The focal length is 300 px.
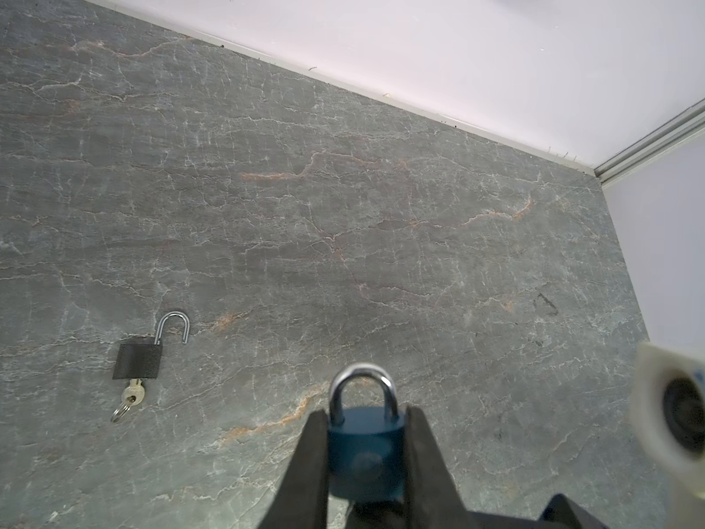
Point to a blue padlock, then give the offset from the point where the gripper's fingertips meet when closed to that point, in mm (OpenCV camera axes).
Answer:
(365, 450), offset (2, -6, -19)

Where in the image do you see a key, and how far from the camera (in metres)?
(132, 393), 0.265 metres

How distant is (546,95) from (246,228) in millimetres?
550

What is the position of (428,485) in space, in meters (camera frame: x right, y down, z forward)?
(0.016, 0.043, 0.063)

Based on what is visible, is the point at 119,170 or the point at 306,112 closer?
the point at 119,170

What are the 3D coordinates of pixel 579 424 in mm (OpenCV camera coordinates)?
(313, 206, 404)

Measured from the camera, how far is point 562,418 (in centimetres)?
39.9

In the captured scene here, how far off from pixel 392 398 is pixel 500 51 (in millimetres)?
547

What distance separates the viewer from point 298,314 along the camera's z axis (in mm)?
336

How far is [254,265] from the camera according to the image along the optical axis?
33.9 cm

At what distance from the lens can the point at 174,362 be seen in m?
0.286

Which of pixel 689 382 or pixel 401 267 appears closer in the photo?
pixel 689 382

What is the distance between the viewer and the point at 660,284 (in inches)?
20.61

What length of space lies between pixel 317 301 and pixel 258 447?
0.475 ft

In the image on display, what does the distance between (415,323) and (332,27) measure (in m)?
0.412

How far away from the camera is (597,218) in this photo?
1.901 feet

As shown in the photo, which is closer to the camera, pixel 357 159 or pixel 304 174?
pixel 304 174

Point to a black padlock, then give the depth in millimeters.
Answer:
[139, 360], 268 millimeters

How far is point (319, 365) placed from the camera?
0.325m

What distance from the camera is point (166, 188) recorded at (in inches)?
13.27

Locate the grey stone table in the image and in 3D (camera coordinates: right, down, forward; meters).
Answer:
[343,206], at (-0.011, -0.074, 0.402)

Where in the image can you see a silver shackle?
[363, 384]
